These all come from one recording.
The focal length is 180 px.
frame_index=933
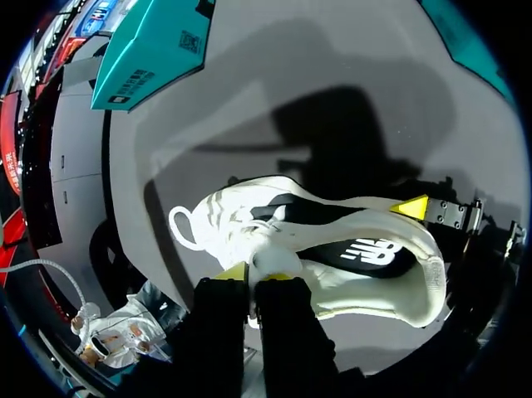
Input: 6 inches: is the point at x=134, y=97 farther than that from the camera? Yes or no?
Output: yes
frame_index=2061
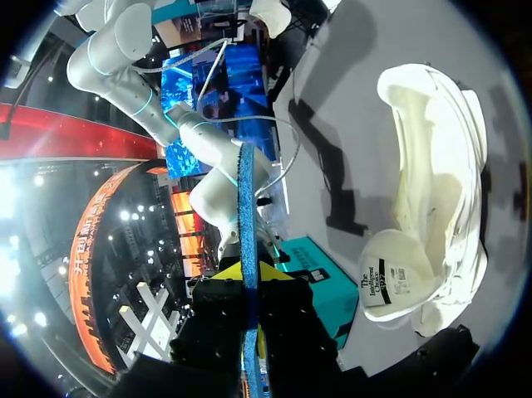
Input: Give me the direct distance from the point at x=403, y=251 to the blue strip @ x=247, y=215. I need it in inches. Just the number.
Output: 4.9
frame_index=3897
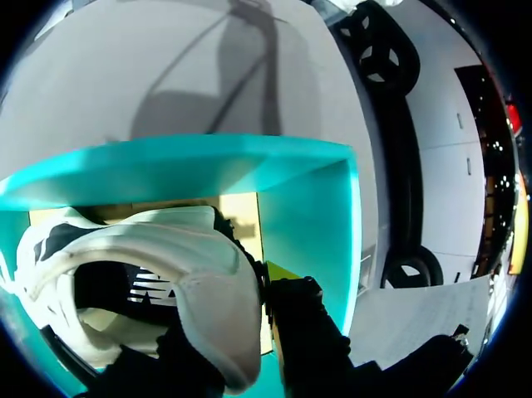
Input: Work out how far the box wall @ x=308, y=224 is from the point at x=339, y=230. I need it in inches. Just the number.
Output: 1.2
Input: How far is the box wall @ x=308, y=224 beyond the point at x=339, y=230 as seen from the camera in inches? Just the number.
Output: 1.1
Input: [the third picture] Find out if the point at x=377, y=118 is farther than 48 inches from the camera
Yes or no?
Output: yes
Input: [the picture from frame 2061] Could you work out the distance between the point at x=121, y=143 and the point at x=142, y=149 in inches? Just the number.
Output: 43.7
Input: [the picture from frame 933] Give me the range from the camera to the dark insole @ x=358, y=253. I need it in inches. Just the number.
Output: 5.6
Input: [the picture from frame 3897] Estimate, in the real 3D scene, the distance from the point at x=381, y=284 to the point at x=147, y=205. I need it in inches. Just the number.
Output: 100.6
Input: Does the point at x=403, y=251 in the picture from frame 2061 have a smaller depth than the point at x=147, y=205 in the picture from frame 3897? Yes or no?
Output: yes
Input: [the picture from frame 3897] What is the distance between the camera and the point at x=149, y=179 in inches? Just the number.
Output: 3.0
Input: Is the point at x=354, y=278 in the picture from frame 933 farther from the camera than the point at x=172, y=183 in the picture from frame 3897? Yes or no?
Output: yes
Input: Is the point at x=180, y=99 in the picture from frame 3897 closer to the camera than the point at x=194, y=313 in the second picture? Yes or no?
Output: no
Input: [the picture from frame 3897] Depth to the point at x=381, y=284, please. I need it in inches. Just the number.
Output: 67.0
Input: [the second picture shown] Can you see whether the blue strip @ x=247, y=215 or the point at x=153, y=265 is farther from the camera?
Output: point at x=153, y=265
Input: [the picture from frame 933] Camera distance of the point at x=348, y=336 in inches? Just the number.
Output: 7.9
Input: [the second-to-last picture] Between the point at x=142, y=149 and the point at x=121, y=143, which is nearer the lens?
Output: point at x=121, y=143
